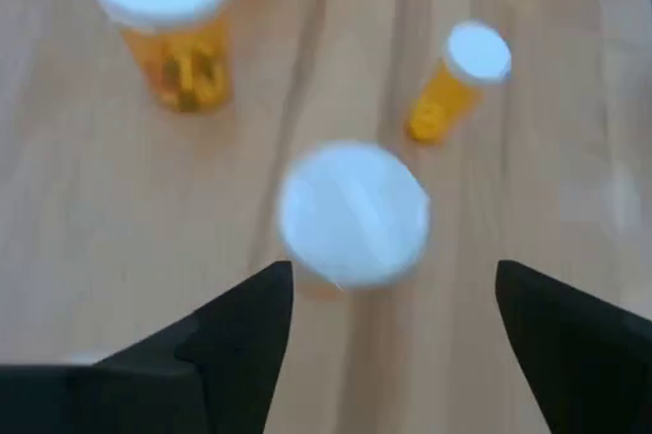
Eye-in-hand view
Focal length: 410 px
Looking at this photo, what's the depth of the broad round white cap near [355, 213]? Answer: ~12.1cm
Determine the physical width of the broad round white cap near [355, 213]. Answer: ~4.6cm
